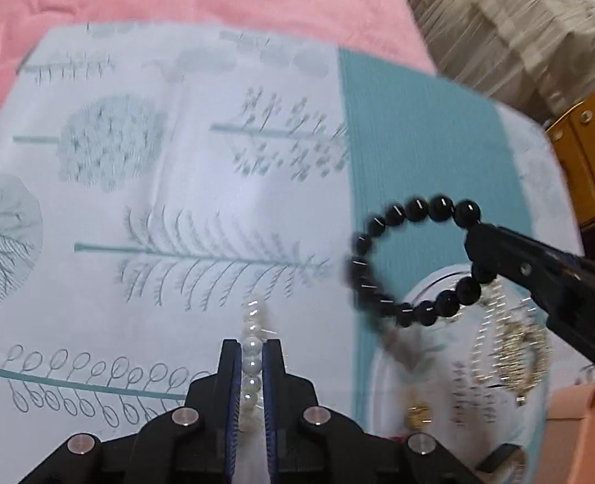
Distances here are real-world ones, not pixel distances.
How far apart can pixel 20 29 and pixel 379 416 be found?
736 millimetres

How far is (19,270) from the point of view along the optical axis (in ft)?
0.512

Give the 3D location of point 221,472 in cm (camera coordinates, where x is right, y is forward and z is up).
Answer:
(-1.5, 6.2, -5.1)

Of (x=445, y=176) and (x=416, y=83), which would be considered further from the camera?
(x=416, y=83)

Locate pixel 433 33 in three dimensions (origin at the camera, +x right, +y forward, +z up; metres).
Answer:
(0.620, 1.201, 0.897)

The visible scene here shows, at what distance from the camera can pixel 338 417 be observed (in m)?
0.077

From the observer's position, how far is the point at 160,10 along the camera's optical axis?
43.7 centimetres

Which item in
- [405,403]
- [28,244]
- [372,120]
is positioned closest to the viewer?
[28,244]

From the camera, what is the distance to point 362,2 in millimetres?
594

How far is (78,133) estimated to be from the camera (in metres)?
0.197

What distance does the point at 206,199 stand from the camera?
20.8 cm

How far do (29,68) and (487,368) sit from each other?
46.3 centimetres

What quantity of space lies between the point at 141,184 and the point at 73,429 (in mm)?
156

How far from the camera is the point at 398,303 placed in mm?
214

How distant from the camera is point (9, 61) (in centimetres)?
33.4

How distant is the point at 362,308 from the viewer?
0.700ft

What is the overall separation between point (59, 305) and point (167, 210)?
8.8 cm

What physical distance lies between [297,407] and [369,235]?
15.4 centimetres

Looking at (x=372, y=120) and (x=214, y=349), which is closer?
(x=214, y=349)

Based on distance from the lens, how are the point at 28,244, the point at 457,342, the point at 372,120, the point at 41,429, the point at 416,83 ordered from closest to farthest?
the point at 41,429, the point at 28,244, the point at 457,342, the point at 372,120, the point at 416,83

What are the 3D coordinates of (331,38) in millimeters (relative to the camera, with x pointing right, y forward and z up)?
(66, 503, 341)

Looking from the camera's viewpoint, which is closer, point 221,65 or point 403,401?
point 403,401

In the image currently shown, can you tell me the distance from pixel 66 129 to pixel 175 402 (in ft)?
0.657
